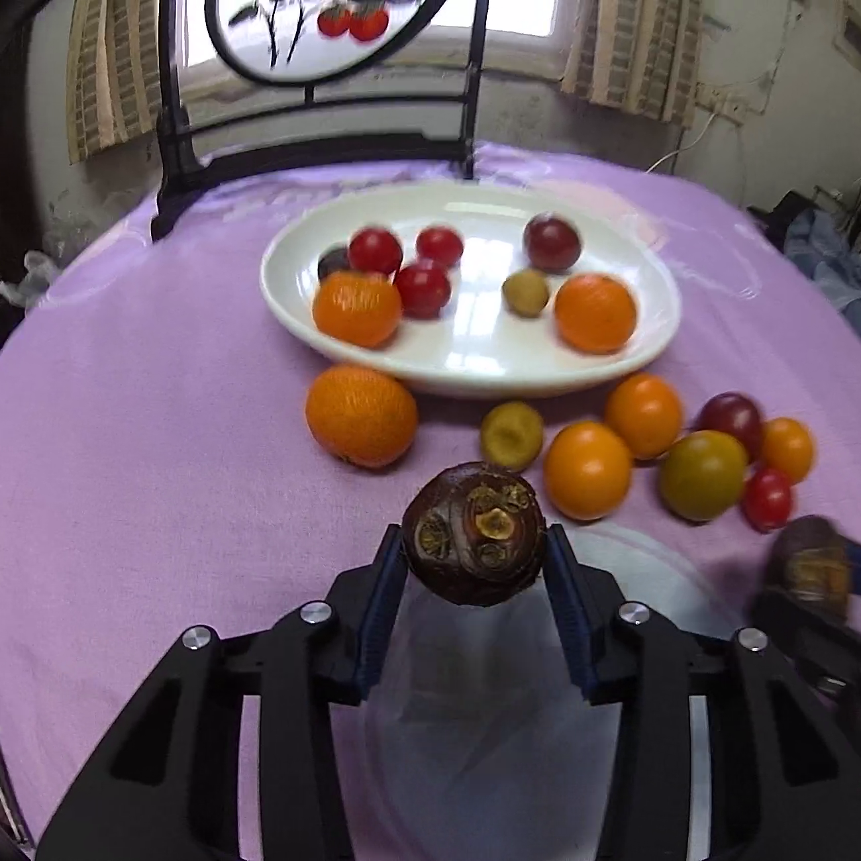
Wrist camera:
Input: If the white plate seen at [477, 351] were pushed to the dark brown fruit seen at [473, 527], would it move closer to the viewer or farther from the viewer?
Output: closer
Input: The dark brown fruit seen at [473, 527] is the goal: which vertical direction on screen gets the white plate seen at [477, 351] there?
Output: down
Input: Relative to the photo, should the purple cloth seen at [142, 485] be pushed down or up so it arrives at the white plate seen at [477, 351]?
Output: up
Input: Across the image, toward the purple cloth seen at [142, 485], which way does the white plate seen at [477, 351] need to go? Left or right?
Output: left
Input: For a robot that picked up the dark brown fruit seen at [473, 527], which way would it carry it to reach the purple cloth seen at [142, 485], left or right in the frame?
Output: left
